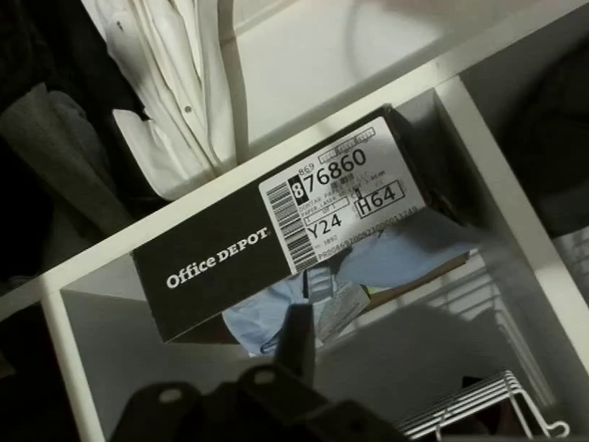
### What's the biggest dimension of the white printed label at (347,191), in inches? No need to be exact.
4 inches

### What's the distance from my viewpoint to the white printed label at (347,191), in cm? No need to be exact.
36 centimeters

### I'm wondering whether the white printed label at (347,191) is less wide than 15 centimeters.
yes

